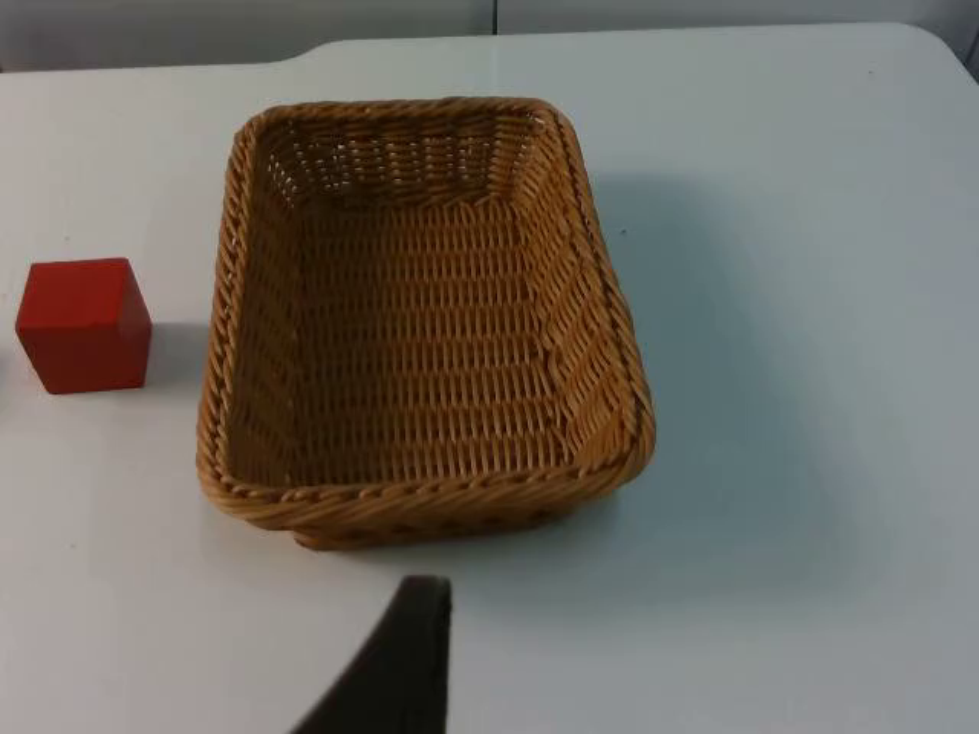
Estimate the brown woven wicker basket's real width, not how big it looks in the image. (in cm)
19.8 cm

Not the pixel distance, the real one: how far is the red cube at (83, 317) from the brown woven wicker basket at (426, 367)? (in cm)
17.4 cm

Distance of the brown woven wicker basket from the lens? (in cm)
51.1 cm

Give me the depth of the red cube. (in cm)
46.9 cm

